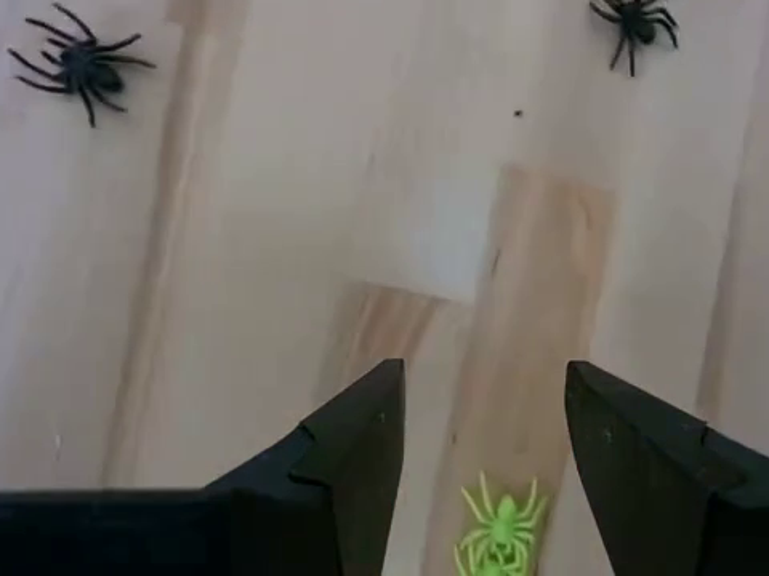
The black spider seen at (x=88, y=79) lies to the gripper's left.
For the fingers to point right at the black spider seen at (x=88, y=79), the wrist-cam view says move up.
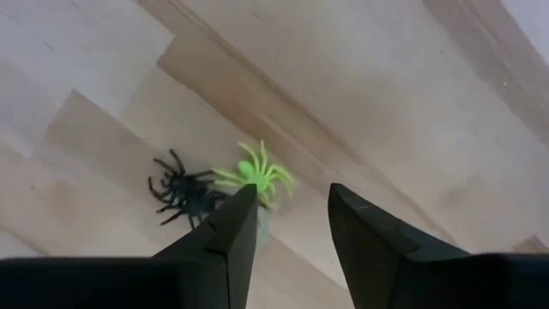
The yellow-green spider seen at (x=258, y=174) lies to the gripper's left.
